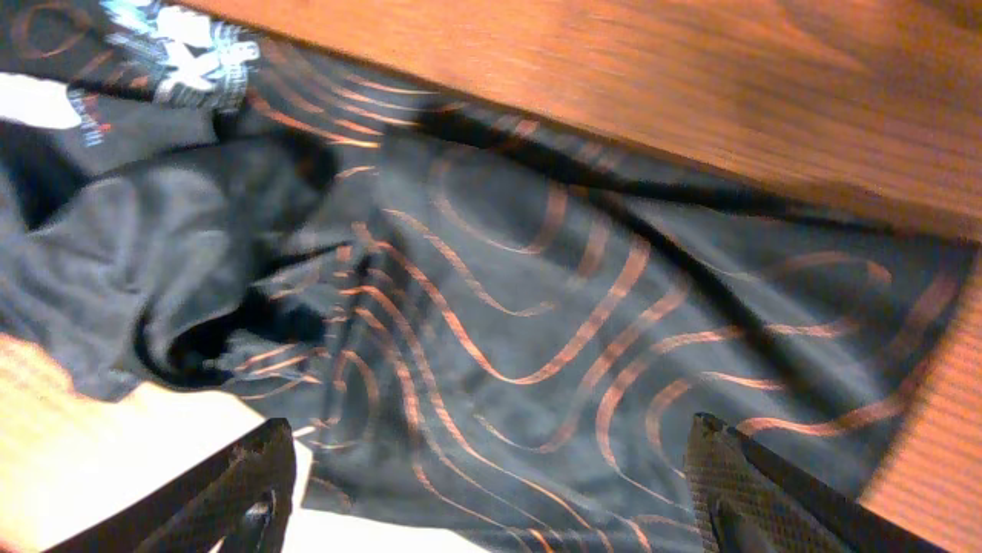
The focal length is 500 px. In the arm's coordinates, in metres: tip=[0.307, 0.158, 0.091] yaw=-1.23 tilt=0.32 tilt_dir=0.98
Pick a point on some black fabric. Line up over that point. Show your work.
Black fabric: pixel (471, 289)
Where the gripper would land: (539, 320)
Error right in the picture ≈ -0.027 m
Error up in the picture ≈ 0.011 m
Picture right, in the arm's axes = (cos(yaw), sin(yaw)) = (cos(-1.23), sin(-1.23)) = (0.334, -0.942)
Picture up, in the arm's axes = (-sin(yaw), cos(yaw)) = (0.942, 0.334)
Move = error right * picture right + error up * picture up = -0.027 * (0.334, -0.942) + 0.011 * (0.942, 0.334) = (0.001, 0.029) m
Goal = tip + move = (0.307, 0.158) + (0.001, 0.029) = (0.308, 0.187) m
Distance to move = sqrt(0.001^2 + 0.029^2) = 0.029 m
Already lined up (within 0.02 m)? 0.029 >= 0.02, so no
